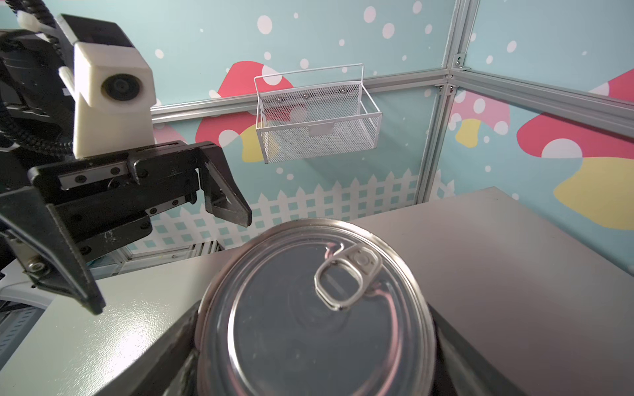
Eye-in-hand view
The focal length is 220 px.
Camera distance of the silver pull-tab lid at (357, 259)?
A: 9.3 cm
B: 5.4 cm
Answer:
A
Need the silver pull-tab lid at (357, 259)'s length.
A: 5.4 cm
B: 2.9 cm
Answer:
B
